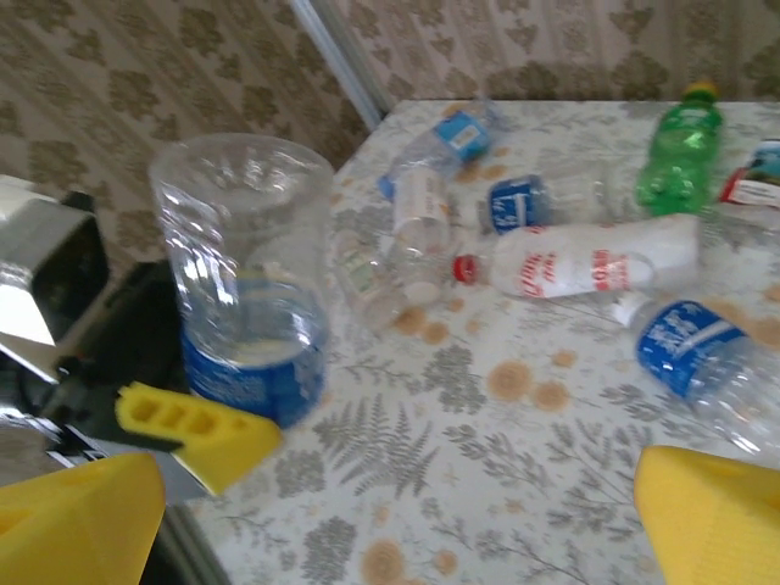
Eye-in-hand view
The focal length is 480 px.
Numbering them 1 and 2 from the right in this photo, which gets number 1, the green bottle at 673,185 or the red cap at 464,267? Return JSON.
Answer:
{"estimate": "the green bottle"}
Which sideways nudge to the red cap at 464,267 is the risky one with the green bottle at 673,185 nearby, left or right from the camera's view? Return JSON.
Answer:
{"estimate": "right"}
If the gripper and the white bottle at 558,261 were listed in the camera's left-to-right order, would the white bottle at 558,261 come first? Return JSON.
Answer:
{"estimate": "no"}
